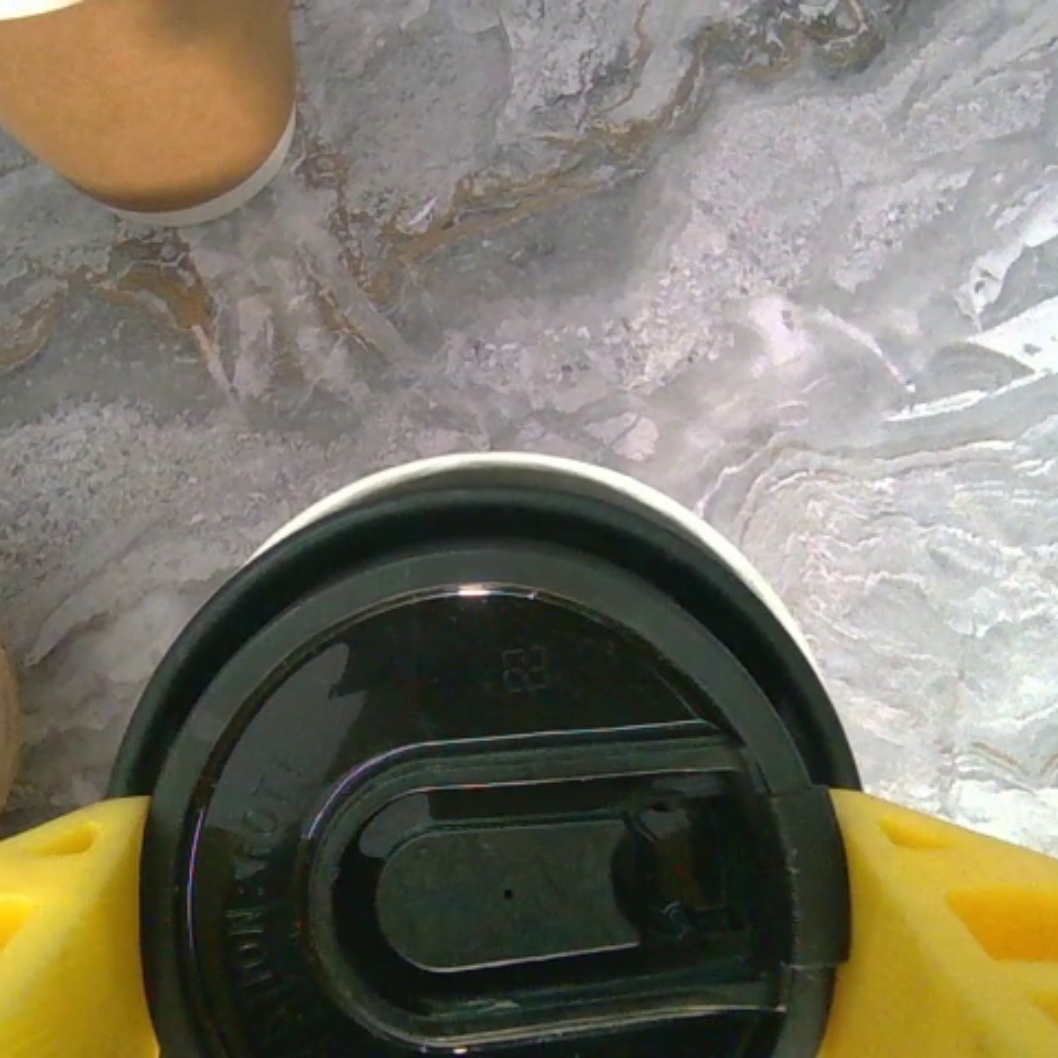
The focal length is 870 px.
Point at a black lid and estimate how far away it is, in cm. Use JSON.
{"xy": [488, 759], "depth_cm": 8.7}
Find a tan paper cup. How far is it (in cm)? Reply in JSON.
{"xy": [155, 100], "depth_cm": 16.1}
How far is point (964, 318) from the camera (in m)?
0.214
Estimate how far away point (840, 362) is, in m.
0.212
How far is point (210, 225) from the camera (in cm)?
21.8
